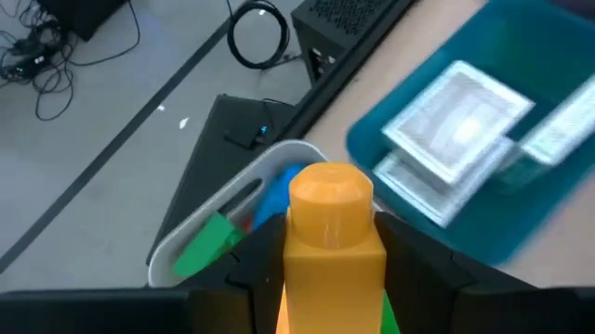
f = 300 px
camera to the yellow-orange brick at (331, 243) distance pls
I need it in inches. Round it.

3 inches

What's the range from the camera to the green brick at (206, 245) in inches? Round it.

8 inches

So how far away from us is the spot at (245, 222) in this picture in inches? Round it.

9 inches

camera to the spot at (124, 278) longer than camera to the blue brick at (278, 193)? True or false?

true

